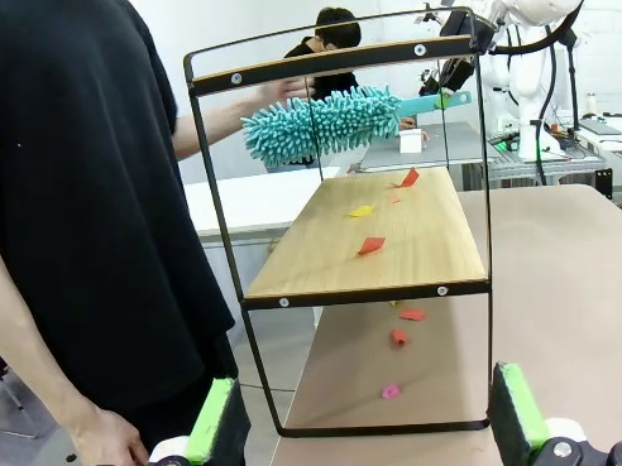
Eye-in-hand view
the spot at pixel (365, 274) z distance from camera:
0.37 m
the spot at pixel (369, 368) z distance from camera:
0.51 m
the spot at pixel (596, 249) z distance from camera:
0.67 m
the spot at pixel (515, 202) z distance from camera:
0.96 m
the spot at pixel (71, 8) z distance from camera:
0.44 m
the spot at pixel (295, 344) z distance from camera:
2.12 m
